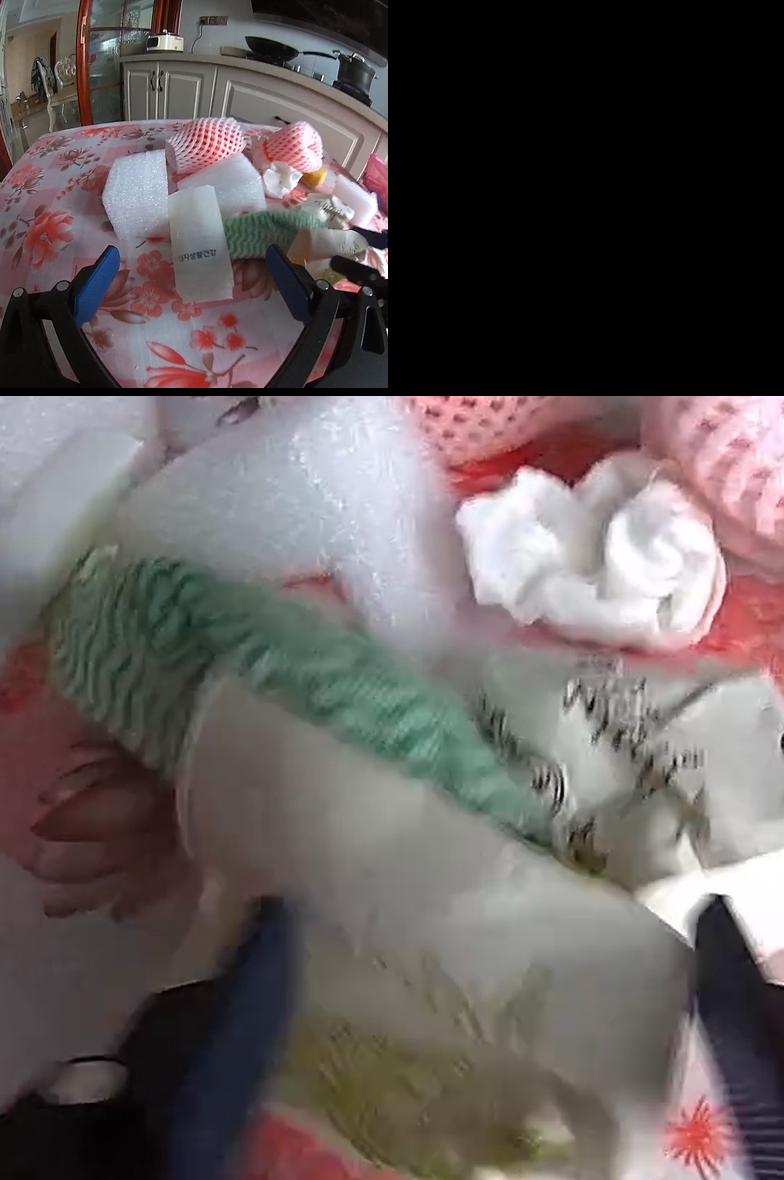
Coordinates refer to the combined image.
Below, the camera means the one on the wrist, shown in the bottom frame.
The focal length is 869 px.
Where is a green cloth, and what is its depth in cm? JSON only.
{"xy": [287, 662], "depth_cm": 14.5}
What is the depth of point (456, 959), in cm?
11.2
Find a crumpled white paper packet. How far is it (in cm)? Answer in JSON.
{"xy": [470, 973], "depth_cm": 11.1}
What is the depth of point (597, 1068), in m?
0.103
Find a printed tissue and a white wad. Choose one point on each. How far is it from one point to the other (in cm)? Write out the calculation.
Printed tissue: pixel (682, 761), depth ≈ 13.7 cm
White wad: pixel (599, 551), depth ≈ 20.8 cm
Difference in the image plane ≈ 4.6 cm
Depth difference = 20.8 - 13.7 = 7.1 cm
Straight-line distance = √(difference in the image plane² + depth difference²) = √(4.6² + 7.1²) = 8.5 cm
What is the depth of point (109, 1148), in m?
0.068
